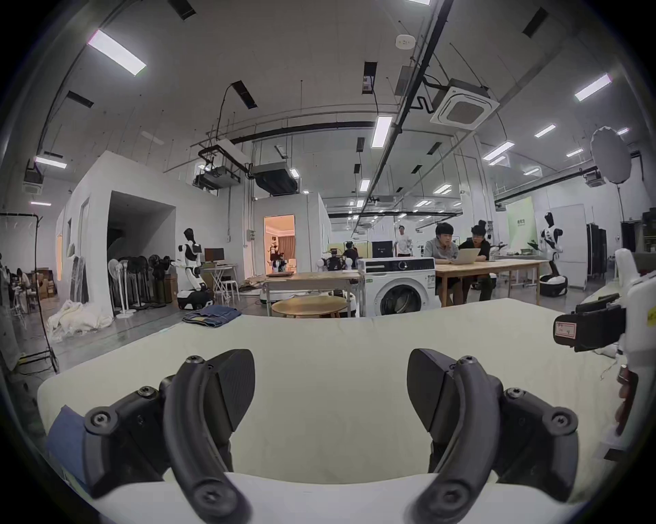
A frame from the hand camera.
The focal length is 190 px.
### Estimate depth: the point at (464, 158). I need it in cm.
510.8 centimeters

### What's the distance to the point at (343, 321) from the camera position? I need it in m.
0.926 meters

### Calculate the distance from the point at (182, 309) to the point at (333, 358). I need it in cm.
366.5 centimeters

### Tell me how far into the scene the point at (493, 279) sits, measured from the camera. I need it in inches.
125.7 inches

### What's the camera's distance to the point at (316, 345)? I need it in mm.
653 millimeters

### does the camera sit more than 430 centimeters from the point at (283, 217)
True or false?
True

